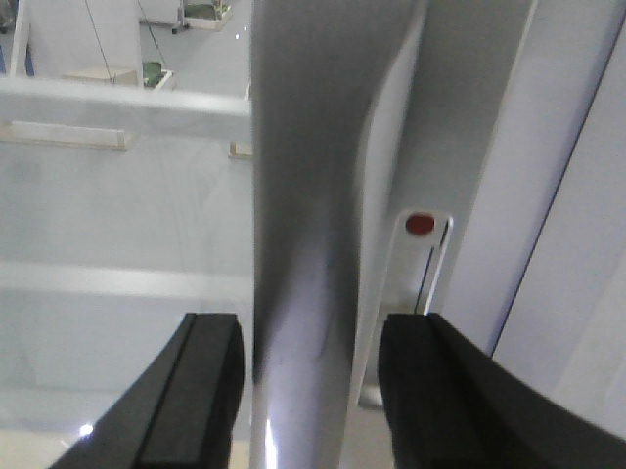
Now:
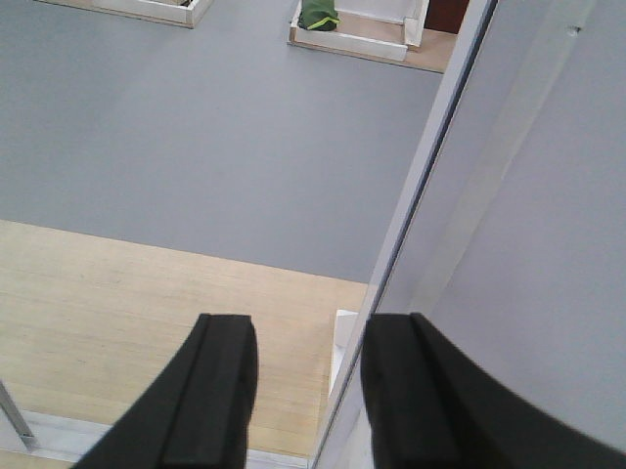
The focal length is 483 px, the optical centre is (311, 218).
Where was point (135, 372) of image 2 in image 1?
out of view
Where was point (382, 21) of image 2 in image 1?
hidden
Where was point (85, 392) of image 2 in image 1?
out of view
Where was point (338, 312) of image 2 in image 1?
out of view
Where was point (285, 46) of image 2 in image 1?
[226, 160]
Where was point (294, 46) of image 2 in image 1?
[236, 159]
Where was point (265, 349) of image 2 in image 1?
out of view
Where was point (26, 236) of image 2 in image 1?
out of view
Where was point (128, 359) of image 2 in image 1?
out of view
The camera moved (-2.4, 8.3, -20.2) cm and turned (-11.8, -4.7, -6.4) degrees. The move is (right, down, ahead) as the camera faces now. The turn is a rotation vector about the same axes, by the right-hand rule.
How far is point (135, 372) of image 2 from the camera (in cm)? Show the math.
Match in image 1: out of view, so can't triangulate
Estimated depth ≈ 112.9 cm
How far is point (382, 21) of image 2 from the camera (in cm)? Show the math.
Match in image 1: hidden, so can't triangulate
Estimated depth ≈ 288.0 cm
